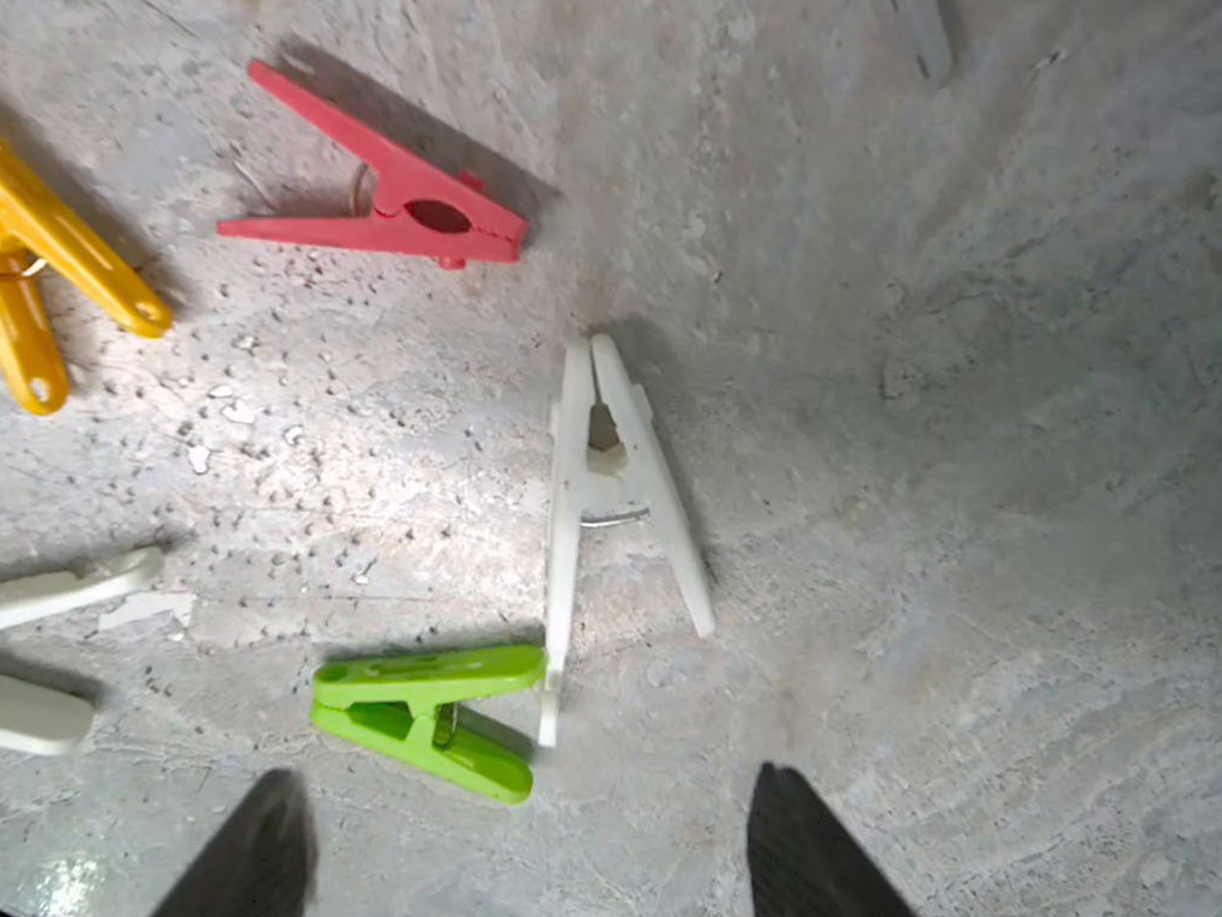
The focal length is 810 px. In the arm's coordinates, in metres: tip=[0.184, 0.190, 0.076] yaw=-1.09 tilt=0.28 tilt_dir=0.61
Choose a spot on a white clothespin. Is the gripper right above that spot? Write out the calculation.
White clothespin: pixel (608, 488)
Where the gripper would land: (528, 544)
Error right in the picture ~ 0.015 m
Error up in the picture ~ 0.012 m
Picture right, in the arm's axes = (cos(yaw), sin(yaw)) = (cos(-1.09), sin(-1.09)) = (0.462, -0.887)
Picture up, in the arm's axes = (-sin(yaw), cos(yaw)) = (0.887, 0.462)
Move = error right * picture right + error up * picture up = 0.015 * (0.462, -0.887) + 0.012 * (0.887, 0.462) = (0.018, -0.008) m
Target = tip + move = (0.184, 0.190) + (0.018, -0.008) = (0.202, 0.182) m
Distance to move = sqrt(0.018**2 + (-0.008)**2) = 0.01970 m
Lined up (within 0.02 m)? 0.01970 < 0.02, so yes
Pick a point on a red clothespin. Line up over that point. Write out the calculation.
Red clothespin: pixel (433, 212)
Where the gripper would land: (528, 544)
Error right in the picture ~ -0.019 m
Error up in the picture ~ 0.064 m
Picture right, in the arm's axes = (cos(yaw), sin(yaw)) = (cos(-1.09), sin(-1.09)) = (0.462, -0.887)
Picture up, in the arm's axes = (-sin(yaw), cos(yaw)) = (0.887, 0.462)
Move = error right * picture right + error up * picture up = -0.019 * (0.462, -0.887) + 0.064 * (0.887, 0.462) = (0.048, 0.046) m
Target = tip + move = (0.184, 0.190) + (0.048, 0.046) = (0.232, 0.236) m
Distance to move = sqrt(0.048**2 + 0.046**2) = 0.066 m
Already lined up (within 0.02 m)? 0.066 >= 0.02, so no
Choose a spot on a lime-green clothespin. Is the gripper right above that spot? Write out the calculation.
Lime-green clothespin: pixel (385, 703)
Where the gripper would land: (528, 544)
Error right in the picture ~ -0.031 m
Error up in the picture ~ -0.033 m
Picture right, in the arm's axes = (cos(yaw), sin(yaw)) = (cos(-1.09), sin(-1.09)) = (0.462, -0.887)
Picture up, in the arm's axes = (-sin(yaw), cos(yaw)) = (0.887, 0.462)
Move = error right * picture right + error up * picture up = -0.031 * (0.462, -0.887) + (-0.033) * (0.887, 0.462) = (-0.044, 0.012) m
Target = tip + move = (0.184, 0.190) + (-0.044, 0.012) = (0.140, 0.202) m
Distance to move = sqrt((-0.044)**2 + 0.012**2) = 0.046 m
Lined up (within 0.02 m)? 0.046 >= 0.02, so no
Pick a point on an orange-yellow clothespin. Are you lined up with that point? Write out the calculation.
Orange-yellow clothespin: pixel (8, 228)
Where the gripper would land: (528, 544)
Error right in the picture ~ -0.096 m
Error up in the picture ~ 0.060 m
Picture right, in the arm's axes = (cos(yaw), sin(yaw)) = (cos(-1.09), sin(-1.09)) = (0.462, -0.887)
Picture up, in the arm's axes = (-sin(yaw), cos(yaw)) = (0.887, 0.462)
Move = error right * picture right + error up * picture up = -0.096 * (0.462, -0.887) + 0.060 * (0.887, 0.462) = (0.009, 0.113) m
Target = tip + move = (0.184, 0.190) + (0.009, 0.113) = (0.193, 0.303) m
Distance to move = sqrt(0.009**2 + 0.113**2) = 0.113 m
Lined up (within 0.02 m)? 0.113 >= 0.02, so no
